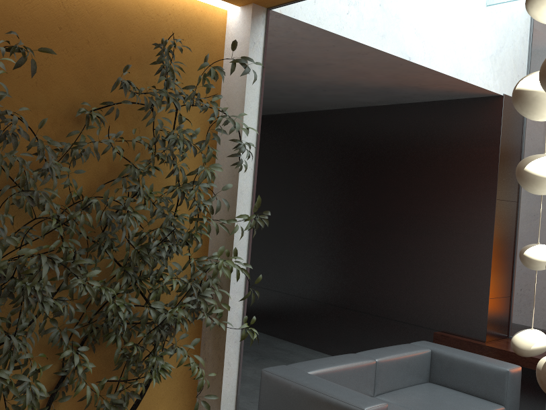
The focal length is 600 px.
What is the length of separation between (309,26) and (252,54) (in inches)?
23.6

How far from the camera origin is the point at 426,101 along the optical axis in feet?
21.0

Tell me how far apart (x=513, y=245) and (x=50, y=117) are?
475 centimetres

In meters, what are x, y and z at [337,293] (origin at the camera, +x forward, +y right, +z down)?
(7.20, 0.77, 1.07)

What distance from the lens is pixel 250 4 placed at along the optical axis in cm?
364

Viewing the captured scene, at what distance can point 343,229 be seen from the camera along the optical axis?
23.5ft

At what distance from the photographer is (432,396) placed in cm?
464

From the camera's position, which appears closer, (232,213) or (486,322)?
(232,213)

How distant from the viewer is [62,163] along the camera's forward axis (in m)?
3.15

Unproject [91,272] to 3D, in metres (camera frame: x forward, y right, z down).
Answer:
(2.83, -0.86, 0.32)

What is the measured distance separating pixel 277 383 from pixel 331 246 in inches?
137

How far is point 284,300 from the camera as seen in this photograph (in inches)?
310

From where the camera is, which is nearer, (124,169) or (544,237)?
(124,169)

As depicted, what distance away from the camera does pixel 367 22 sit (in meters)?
4.37

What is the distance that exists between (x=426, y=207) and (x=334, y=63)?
6.93ft

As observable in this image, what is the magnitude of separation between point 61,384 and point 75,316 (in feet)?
1.18

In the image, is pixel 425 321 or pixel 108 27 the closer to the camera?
pixel 108 27

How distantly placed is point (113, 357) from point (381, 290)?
3930 millimetres

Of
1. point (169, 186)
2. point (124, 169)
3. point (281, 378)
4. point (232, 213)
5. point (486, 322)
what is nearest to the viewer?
point (124, 169)

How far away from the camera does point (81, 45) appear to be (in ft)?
10.4

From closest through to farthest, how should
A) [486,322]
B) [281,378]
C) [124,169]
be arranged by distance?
1. [124,169]
2. [281,378]
3. [486,322]

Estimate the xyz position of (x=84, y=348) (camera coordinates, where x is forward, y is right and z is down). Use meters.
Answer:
(3.00, -0.95, 0.72)

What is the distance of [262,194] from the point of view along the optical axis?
8.30 m
